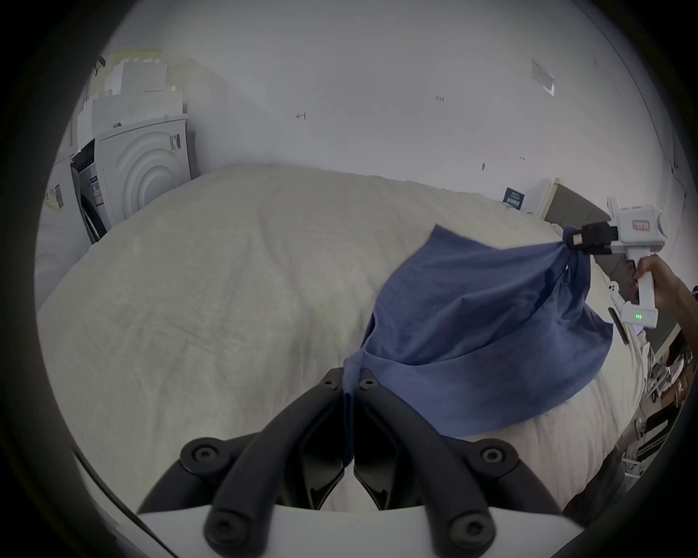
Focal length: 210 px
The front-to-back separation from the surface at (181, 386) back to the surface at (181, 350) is 27 millimetres.
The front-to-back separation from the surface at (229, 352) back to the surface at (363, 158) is 709 millimetres.
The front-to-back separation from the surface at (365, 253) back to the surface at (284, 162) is 562 millimetres.
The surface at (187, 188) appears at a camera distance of 545 millimetres.
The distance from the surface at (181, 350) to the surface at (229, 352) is 60 millimetres.
